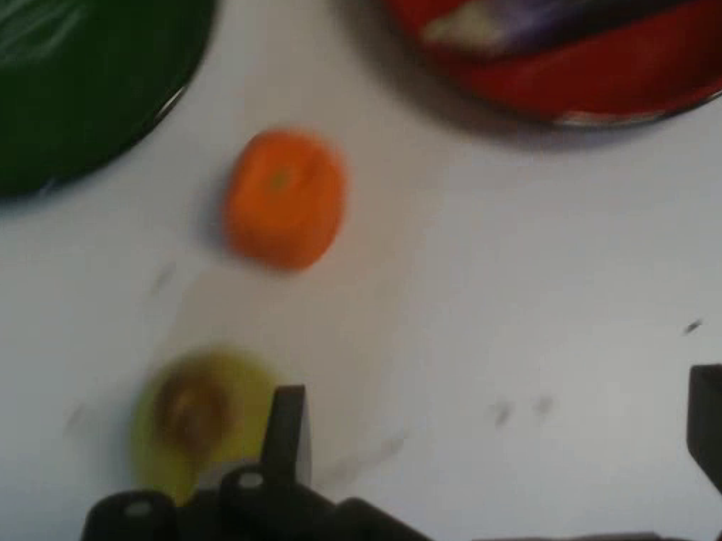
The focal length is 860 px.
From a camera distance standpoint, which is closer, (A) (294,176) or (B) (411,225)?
(A) (294,176)

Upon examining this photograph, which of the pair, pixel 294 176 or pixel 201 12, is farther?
pixel 201 12

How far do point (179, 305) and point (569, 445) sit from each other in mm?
198

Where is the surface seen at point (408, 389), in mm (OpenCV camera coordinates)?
(23, 57, 415)

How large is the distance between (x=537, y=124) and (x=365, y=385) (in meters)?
0.163

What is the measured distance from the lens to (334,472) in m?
0.403

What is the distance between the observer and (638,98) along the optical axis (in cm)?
45.4

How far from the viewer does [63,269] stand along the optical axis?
413 millimetres

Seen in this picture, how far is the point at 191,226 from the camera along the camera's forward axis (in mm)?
423

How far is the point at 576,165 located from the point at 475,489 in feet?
0.566

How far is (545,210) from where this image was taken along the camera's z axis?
44.2 cm

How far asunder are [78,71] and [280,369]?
181 millimetres

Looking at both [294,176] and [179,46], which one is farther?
[179,46]

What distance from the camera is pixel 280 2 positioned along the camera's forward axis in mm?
454

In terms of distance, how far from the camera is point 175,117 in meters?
0.436

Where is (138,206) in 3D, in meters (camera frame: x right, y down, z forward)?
(-0.110, -0.032, 0.424)

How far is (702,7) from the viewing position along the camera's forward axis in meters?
0.471

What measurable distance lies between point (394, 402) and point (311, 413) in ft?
0.131

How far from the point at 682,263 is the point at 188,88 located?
267 millimetres

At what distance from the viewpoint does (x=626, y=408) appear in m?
0.423

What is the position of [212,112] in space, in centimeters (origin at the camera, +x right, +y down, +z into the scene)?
(-7.6, -8.1, 43.8)
